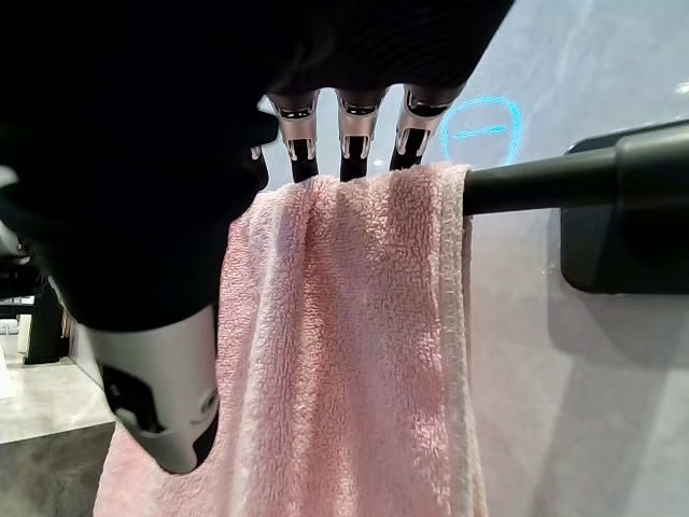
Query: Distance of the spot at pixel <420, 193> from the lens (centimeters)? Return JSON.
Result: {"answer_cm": 12}
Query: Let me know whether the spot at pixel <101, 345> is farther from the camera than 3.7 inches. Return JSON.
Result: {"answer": false}
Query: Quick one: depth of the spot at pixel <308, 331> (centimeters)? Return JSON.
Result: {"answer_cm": 14}
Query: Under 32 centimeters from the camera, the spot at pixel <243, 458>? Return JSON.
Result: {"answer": true}
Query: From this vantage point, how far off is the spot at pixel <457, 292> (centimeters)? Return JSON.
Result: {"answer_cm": 12}
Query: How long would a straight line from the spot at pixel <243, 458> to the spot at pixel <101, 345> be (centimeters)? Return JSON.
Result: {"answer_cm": 9}
